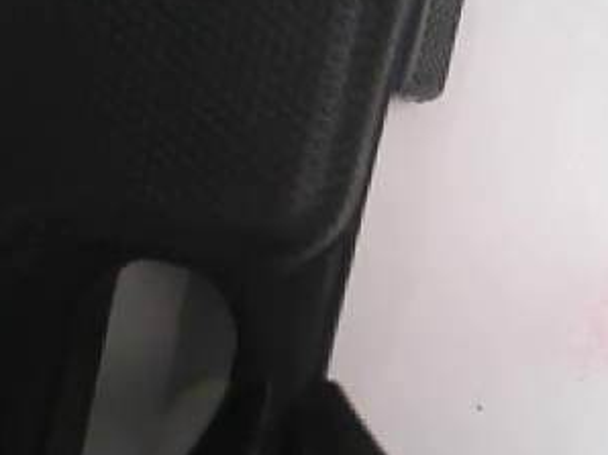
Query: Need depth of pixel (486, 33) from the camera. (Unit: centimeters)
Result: roughly 17.6 cm
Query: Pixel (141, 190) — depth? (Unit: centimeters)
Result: roughly 12.7 cm
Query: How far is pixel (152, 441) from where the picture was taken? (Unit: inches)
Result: roughly 7.3 in
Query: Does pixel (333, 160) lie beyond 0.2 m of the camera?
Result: nope
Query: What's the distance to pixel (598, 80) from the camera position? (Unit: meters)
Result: roughly 0.176 m
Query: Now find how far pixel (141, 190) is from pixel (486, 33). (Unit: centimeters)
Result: roughly 7.7 cm
